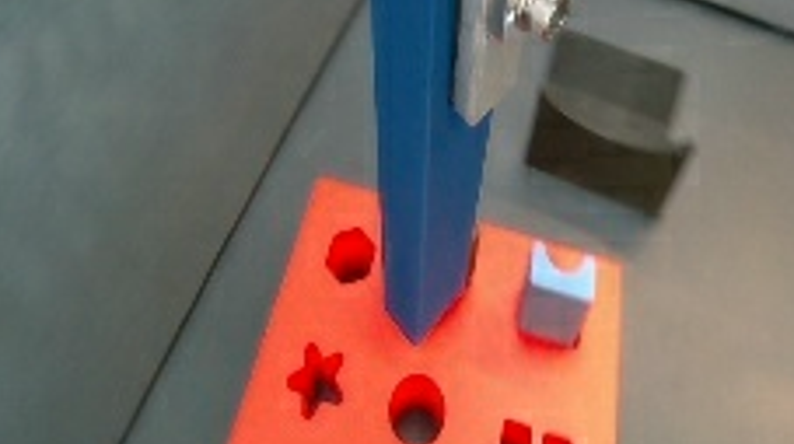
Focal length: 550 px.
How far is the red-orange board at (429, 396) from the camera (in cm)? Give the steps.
Physical size ≈ 23.6 cm
Edges: (247, 392), (618, 402)
Size in pixels = √((618 − 247)² + (402 − 392)²) = 371 px
Distance = focal length × physical size ÷ size in pixels = 550 × 23.6 ÷ 371 = 35.0 cm
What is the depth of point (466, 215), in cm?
20.0
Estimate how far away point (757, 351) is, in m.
0.412
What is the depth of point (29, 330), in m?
0.349
